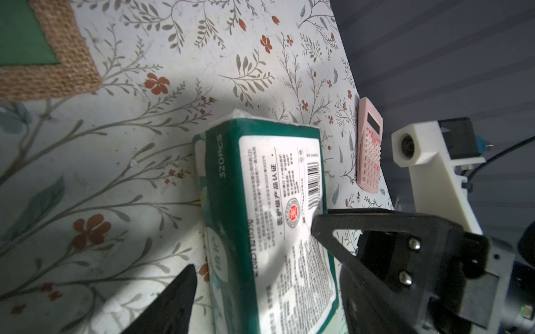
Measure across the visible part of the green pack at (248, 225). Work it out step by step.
True size ~ 7.1 cm
Opposite edges: (205, 230), (311, 218)
Apparent size = sqrt((311 - 205)**2 + (230 - 218)**2) = 107 px
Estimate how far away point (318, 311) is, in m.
0.135
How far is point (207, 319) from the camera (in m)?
0.133
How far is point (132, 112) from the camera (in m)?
0.114
